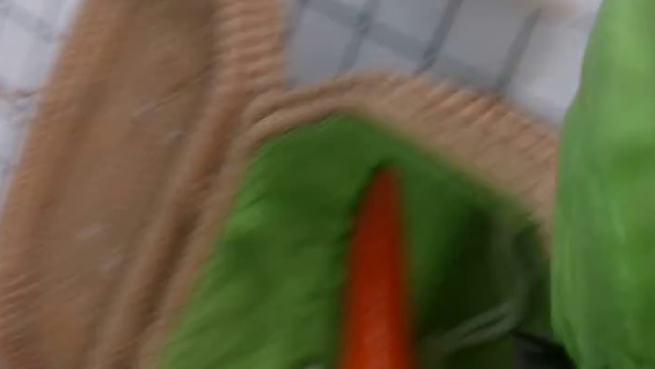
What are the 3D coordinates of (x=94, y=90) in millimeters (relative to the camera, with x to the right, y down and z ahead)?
(-123, -50, 459)

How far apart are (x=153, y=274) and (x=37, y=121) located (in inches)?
6.74

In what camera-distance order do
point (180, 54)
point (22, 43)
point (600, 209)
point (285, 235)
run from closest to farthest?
point (600, 209)
point (285, 235)
point (180, 54)
point (22, 43)

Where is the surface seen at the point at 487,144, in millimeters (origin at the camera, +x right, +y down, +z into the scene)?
(49, -13, 252)

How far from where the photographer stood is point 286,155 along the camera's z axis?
1.003 ft

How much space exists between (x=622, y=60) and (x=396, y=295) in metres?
0.274

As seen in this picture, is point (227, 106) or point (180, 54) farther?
point (180, 54)

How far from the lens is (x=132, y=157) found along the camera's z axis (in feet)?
1.469

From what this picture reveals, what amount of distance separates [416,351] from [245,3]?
171 mm

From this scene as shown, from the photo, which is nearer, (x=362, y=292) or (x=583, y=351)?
(x=583, y=351)

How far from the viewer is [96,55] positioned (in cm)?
45.4

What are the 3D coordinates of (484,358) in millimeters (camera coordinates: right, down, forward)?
(69, 77, 363)

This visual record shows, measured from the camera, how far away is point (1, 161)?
0.568m

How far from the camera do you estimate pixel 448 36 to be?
39.9 centimetres

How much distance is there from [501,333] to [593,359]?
274 mm

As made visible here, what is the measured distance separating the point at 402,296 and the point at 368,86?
0.120 m

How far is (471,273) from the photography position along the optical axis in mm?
366

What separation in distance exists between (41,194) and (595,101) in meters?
0.435

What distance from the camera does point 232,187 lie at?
305 mm

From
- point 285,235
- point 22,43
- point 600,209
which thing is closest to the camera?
point 600,209

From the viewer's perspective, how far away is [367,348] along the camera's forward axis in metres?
0.357

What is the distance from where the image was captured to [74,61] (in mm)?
461
